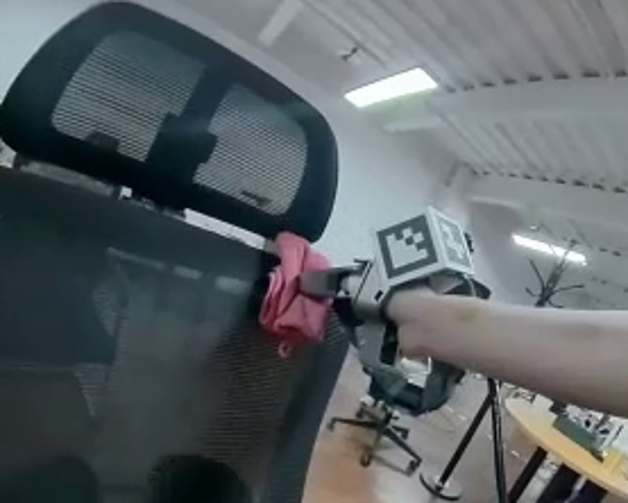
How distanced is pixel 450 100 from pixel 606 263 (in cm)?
309.3

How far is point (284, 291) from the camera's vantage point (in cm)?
39.6

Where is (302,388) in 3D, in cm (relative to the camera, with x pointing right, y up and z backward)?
(-1.9, -16.3, -40.1)

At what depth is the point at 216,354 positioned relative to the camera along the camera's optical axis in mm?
355

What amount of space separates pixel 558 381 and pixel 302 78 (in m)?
4.103

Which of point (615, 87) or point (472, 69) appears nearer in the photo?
point (615, 87)

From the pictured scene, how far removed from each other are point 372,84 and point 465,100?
0.942 metres

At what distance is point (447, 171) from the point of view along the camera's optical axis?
457.5cm

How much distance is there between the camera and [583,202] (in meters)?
3.085

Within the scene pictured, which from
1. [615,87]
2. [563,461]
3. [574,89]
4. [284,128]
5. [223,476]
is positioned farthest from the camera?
[574,89]

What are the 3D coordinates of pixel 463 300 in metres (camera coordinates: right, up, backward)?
(0.132, -0.040, -0.287)

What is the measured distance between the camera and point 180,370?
0.333m

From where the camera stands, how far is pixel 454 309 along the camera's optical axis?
0.284 metres

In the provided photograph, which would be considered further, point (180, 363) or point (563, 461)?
point (563, 461)

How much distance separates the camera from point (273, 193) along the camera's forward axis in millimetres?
405

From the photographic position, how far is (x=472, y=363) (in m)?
0.263

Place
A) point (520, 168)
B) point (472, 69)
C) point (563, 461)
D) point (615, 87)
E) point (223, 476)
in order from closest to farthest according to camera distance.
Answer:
point (223, 476)
point (563, 461)
point (615, 87)
point (472, 69)
point (520, 168)

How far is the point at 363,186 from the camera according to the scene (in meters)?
4.244

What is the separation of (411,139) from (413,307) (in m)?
4.428

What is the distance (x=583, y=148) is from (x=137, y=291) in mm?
3635

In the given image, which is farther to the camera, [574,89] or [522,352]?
[574,89]

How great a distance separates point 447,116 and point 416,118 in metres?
0.451

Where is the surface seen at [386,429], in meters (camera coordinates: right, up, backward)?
(0.413, -1.102, -1.918)
